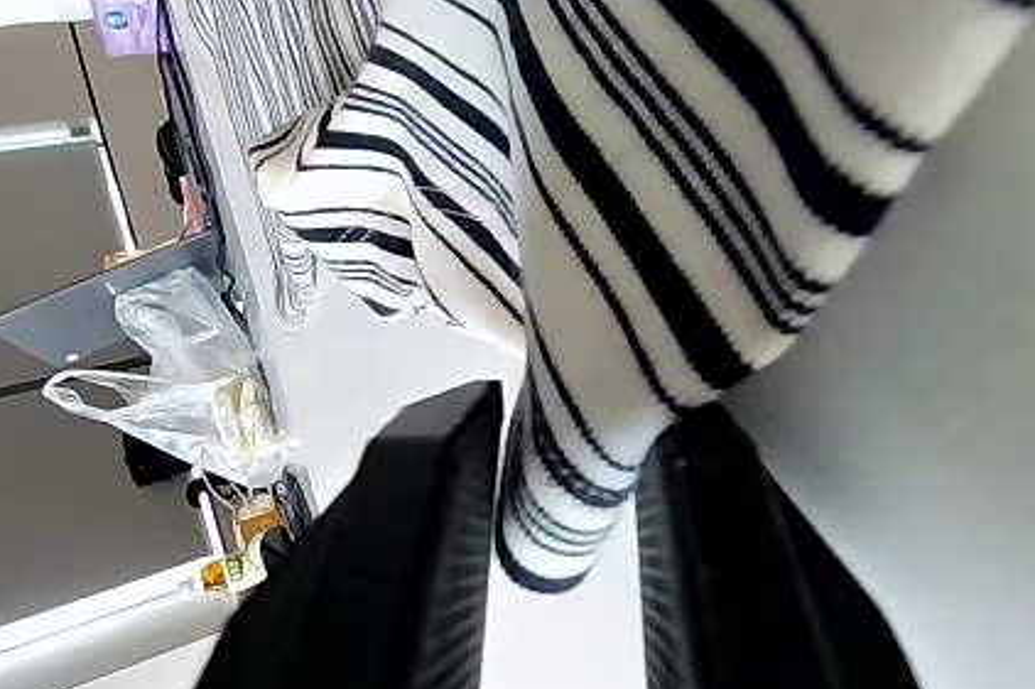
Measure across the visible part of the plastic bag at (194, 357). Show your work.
Real span ≈ 18.8 cm
Endpoints: (157, 446), (219, 300)
Span in the image = sqrt((219 - 157)^2 + (446 - 300)^2) = 159 px
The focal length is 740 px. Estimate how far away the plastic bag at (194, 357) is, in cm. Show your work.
Depth = focal length * real span / span in the image = 740 * 18.8 / 159 = 87.5 cm
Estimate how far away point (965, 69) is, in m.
0.069
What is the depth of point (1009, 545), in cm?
7.7
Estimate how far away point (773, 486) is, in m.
0.073
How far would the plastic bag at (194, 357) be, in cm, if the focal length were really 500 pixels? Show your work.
Depth = focal length * real span / span in the image = 500 * 18.8 / 159 = 59.1 cm
